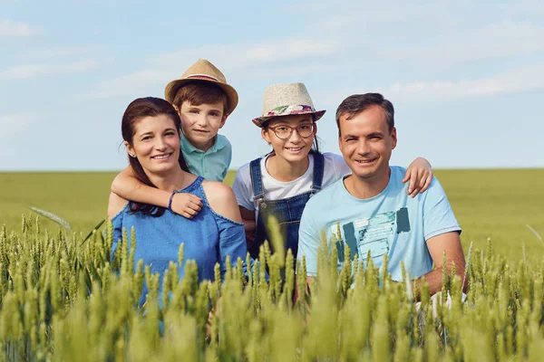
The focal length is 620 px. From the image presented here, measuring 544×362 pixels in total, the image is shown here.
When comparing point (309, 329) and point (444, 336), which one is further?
point (444, 336)

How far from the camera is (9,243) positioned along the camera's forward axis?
152 inches

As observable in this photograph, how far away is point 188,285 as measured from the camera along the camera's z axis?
158 centimetres

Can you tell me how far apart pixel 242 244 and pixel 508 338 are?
65.8 inches

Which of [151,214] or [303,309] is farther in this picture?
[151,214]

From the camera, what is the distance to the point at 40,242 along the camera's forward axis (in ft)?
9.68

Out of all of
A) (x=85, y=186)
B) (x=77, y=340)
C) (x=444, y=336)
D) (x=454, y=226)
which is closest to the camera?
(x=77, y=340)

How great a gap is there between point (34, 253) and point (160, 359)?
7.49 feet

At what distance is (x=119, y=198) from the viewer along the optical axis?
3.40 m

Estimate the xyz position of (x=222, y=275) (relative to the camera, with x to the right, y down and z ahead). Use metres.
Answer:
(-0.25, 0.48, 3.18)

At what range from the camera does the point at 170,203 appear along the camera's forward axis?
10.2 ft

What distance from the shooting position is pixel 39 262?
123 inches

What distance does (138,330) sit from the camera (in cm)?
103

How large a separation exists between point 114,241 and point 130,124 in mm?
638

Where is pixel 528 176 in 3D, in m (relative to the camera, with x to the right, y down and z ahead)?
(11.36, -0.22, 27.66)

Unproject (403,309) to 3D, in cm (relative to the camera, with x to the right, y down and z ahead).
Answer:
(32, 31, 152)

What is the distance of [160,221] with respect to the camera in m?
3.16

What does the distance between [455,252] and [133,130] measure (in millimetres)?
1703

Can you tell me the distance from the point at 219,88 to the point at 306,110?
2.21ft

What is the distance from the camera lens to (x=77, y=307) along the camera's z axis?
1.32 metres

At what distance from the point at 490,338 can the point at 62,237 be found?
207 centimetres

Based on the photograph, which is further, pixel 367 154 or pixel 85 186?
pixel 85 186

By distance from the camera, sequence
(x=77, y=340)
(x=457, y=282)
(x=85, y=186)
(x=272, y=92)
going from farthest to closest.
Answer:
1. (x=85, y=186)
2. (x=272, y=92)
3. (x=457, y=282)
4. (x=77, y=340)
